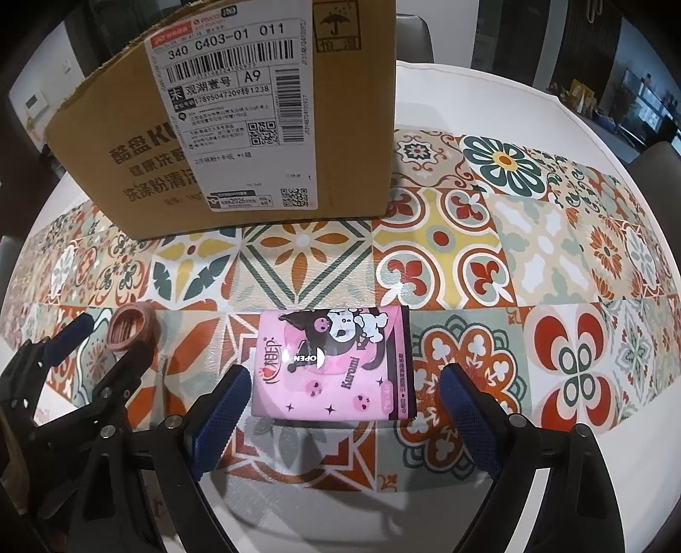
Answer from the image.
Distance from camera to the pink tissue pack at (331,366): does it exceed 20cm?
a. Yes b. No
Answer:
b.
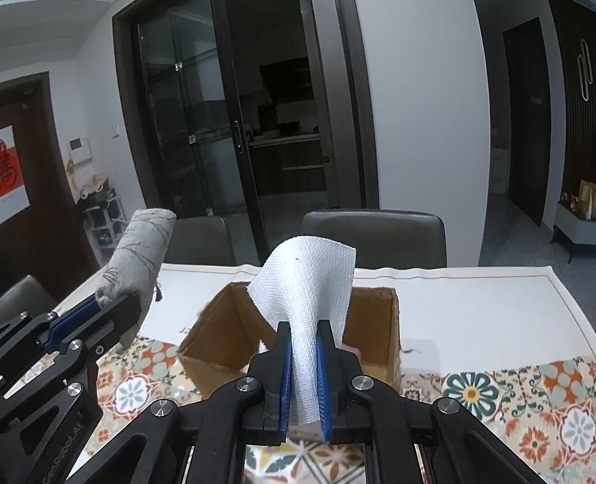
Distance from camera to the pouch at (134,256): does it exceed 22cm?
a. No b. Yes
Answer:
a.
